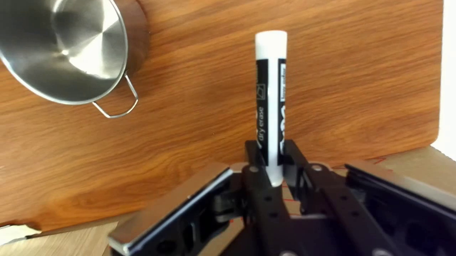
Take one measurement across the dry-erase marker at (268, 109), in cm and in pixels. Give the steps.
Physical span ~ 1.6 cm
Opposite edges: (257, 109), (285, 109)
Apparent span = 285 - 257 = 28 px
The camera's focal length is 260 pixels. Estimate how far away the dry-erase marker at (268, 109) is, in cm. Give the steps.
Distance from the camera = focal length * physical span / apparent span = 260 * 1.6 / 28 = 14.9 cm
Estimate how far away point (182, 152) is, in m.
0.288
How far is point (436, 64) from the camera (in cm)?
24.8
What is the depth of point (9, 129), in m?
0.279
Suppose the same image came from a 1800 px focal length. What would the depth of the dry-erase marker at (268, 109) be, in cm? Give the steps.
Distance from the camera = focal length * physical span / apparent span = 1800 * 1.6 / 28 = 102.9 cm
